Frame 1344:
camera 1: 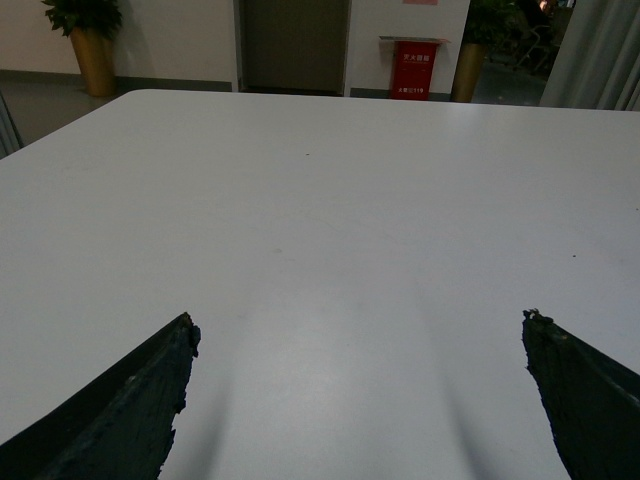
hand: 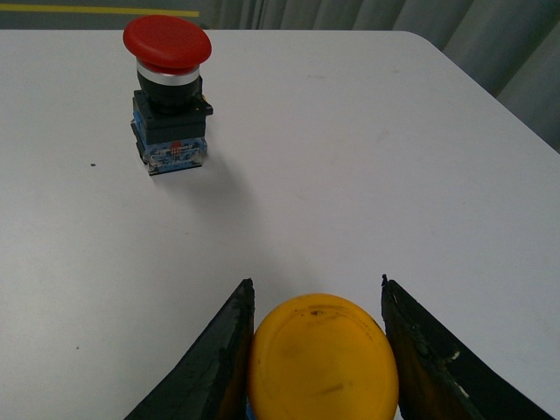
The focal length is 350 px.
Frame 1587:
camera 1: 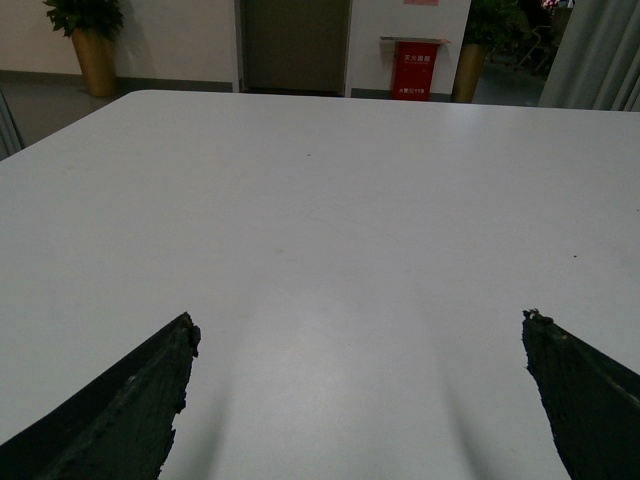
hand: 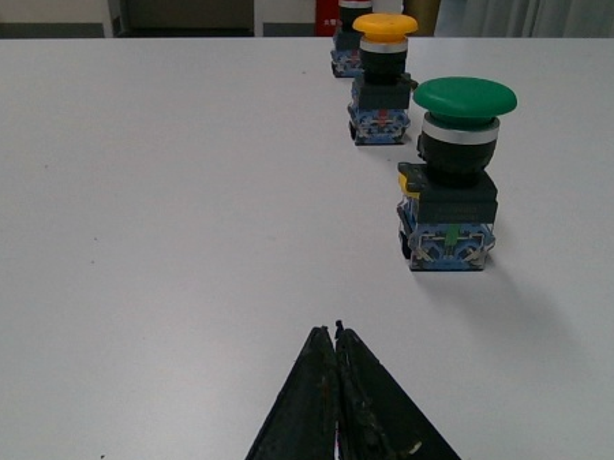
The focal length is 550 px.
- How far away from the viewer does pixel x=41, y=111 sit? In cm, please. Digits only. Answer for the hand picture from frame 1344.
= 20.8
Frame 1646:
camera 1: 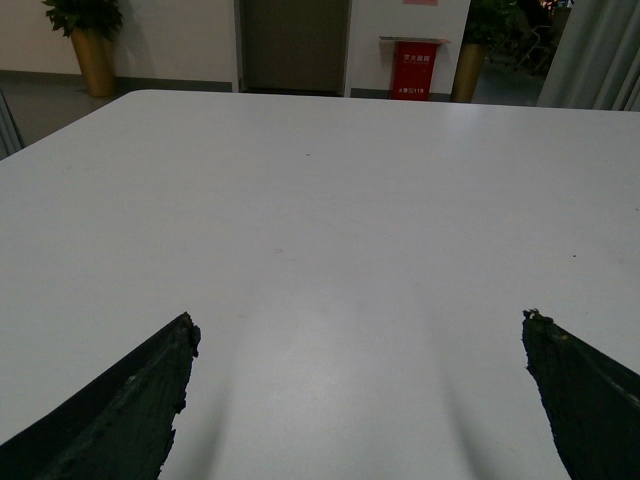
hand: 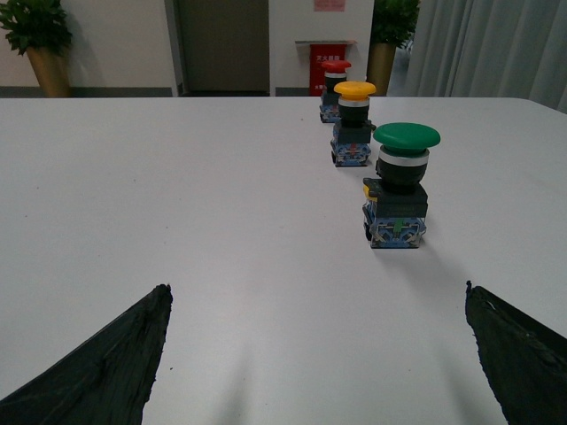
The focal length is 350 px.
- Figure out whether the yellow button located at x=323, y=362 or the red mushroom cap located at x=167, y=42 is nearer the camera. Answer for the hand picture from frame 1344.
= yellow button
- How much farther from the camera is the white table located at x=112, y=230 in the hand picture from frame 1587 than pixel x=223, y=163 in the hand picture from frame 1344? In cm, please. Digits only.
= 5.1
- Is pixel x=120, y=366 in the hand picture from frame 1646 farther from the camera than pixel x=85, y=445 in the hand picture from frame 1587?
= Nope.
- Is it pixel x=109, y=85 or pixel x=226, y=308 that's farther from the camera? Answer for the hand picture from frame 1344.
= pixel x=109, y=85
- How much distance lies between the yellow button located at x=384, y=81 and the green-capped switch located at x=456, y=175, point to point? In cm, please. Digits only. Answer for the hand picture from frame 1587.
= 13.7
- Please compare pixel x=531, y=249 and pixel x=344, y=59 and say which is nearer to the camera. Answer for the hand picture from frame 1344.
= pixel x=531, y=249
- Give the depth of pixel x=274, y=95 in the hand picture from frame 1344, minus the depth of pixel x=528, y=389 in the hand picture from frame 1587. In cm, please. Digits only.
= 8.5
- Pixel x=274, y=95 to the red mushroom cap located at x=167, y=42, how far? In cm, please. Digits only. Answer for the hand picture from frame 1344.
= 13.5
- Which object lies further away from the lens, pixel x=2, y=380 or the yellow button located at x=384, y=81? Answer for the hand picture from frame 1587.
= yellow button located at x=384, y=81
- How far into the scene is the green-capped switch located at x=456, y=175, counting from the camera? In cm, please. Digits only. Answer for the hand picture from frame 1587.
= 22.1
